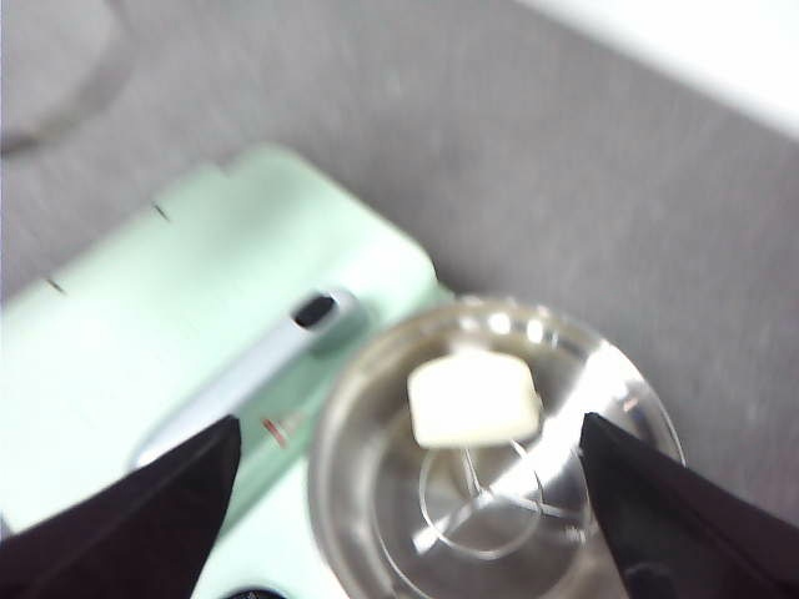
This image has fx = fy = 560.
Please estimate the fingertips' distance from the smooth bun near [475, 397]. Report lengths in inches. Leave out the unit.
5.5

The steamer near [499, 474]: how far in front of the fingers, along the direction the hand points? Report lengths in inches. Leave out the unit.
4.9

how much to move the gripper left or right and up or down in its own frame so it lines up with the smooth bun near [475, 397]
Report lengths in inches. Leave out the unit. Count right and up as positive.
[+1.2, -2.5]

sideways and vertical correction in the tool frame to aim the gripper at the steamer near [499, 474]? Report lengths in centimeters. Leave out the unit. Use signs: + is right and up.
[+4.4, -11.1]

